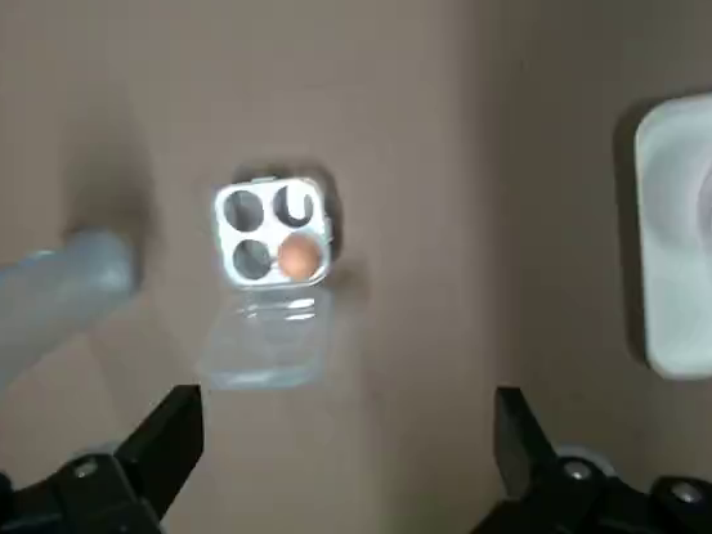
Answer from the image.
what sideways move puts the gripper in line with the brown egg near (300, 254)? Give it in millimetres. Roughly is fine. Left 66 millimetres
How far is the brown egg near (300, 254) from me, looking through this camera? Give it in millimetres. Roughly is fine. 446 millimetres
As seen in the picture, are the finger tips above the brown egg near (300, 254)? No
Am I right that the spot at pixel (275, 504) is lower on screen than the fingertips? Yes
